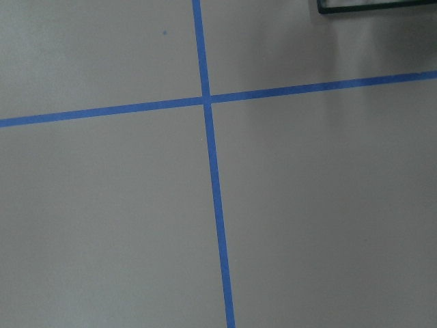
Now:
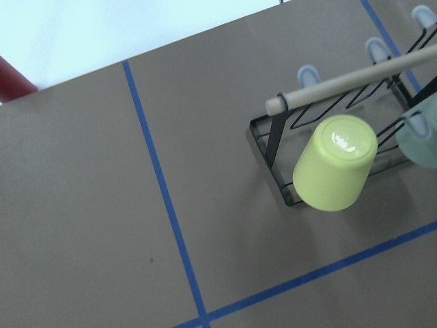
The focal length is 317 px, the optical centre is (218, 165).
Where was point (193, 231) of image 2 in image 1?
[215, 14]
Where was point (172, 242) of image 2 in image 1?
[190, 20]
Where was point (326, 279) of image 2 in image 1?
[336, 93]
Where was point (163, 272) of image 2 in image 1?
[175, 46]
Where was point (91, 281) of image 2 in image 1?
[99, 38]
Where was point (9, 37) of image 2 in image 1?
out of view
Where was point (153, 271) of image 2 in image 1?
[164, 43]
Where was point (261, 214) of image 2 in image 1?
[290, 15]
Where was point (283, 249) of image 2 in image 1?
[303, 54]
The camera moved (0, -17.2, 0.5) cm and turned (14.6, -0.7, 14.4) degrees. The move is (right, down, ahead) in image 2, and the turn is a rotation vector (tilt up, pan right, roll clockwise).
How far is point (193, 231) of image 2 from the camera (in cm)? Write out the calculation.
Match in image 1: (215, 14)
Lens distortion: small
With the camera's turn undone = (215, 14) rotated by (-14.6, 0.7, -14.4) degrees = (194, 108)
Disparity in y = 108 - 231 = -123 px
Pixels from centre = 108 - 165 = -57 px
Depth = (focal length · move down - pixels from centre · move ahead) / disparity = (317 · (-17.2) - (-57) · 0.5) / (-123) = (-5452.4 - (-28.5)) / (-123) = -5423.9 / (-123) = 44.1 cm
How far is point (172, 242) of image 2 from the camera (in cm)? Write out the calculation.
Match in image 1: (190, 20)
Lens distortion: small
With the camera's turn undone = (190, 20) rotated by (-14.6, 0.7, -14.4) degrees = (173, 118)
Disparity in y = 118 - 242 = -124 px
Pixels from centre = 118 - 165 = -47 px
Depth = (focal length · move down - pixels from centre · move ahead) / disparity = (317 · (-17.2) - (-47) · 0.5) / (-124) = (-5452.4 - (-23.5)) / (-124) = -5428.9 / (-124) = 43.8 cm
